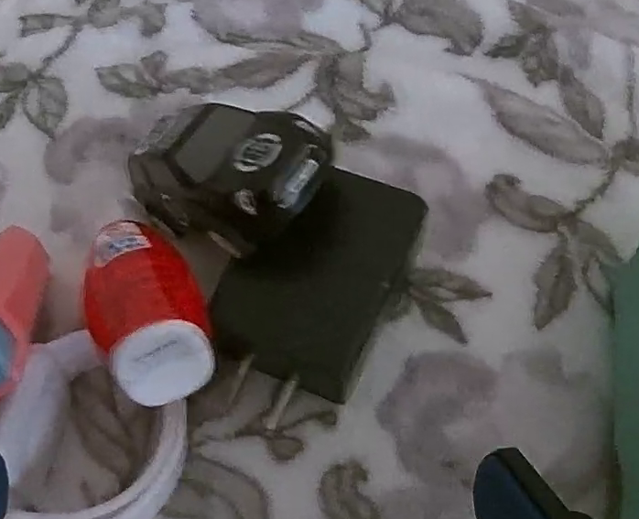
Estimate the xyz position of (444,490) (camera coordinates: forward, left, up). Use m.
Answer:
(0.133, -0.033, -0.058)

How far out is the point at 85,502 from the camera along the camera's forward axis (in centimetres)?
13.0

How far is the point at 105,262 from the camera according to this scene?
13.1cm

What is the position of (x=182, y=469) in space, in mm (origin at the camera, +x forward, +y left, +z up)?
(135, 34, -54)

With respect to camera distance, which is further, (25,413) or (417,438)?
(417,438)

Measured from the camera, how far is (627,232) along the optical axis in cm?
16.8

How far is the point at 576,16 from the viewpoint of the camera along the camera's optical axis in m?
0.22

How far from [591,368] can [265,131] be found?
111 mm

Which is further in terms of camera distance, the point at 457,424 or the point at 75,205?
the point at 75,205

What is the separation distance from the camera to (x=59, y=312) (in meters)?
0.16

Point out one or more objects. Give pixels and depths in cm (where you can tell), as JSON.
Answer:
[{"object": "teal-rimmed white box", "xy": [630, 372], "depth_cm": 13.1}, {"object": "coiled white cable", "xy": [99, 500]}, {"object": "glue stick", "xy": [149, 312], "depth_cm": 10.8}, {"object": "black plug adapter", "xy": [323, 298], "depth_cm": 13.1}, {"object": "car", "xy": [236, 170], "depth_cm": 12.5}]

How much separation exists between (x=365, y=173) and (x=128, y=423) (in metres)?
0.10

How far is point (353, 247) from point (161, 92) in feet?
0.36

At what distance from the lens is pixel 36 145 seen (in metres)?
0.19

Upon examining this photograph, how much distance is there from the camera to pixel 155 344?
0.338ft

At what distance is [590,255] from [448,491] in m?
0.09

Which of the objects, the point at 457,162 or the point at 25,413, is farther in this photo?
the point at 457,162

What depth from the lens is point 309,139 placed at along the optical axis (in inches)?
4.91
